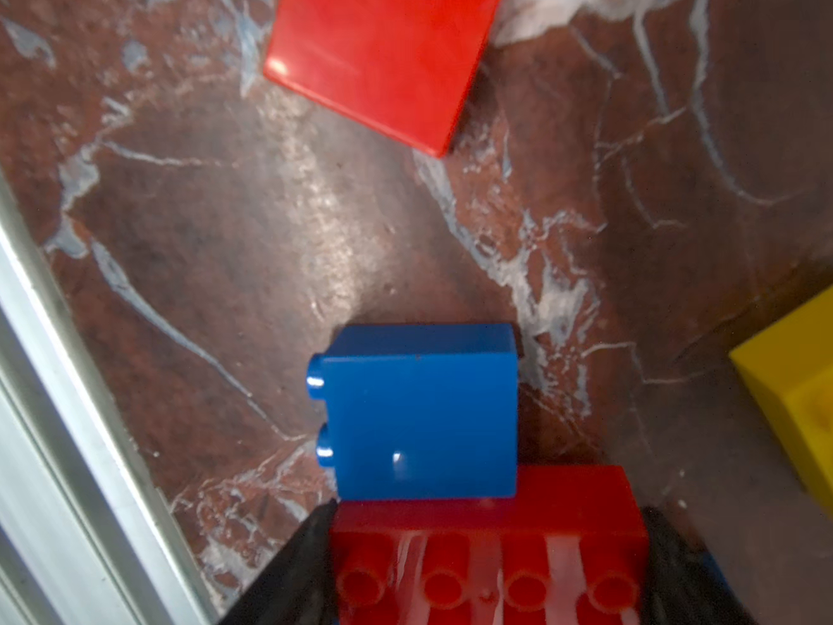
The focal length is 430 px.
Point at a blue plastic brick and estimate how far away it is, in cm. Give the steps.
Location: (421, 412)
Edges: (327, 413), (517, 411)
Apparent span = √((517 - 327)² + (413 - 411)²) = 190 px
Real span ≈ 3.7 cm
Distance = focal length × real span / apparent span = 430 × 3.7 / 190 = 8.4 cm
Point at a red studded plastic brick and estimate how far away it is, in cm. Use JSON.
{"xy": [487, 583], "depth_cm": 8.5}
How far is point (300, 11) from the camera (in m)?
0.066
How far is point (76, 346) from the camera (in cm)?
9.9
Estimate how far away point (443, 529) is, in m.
0.084
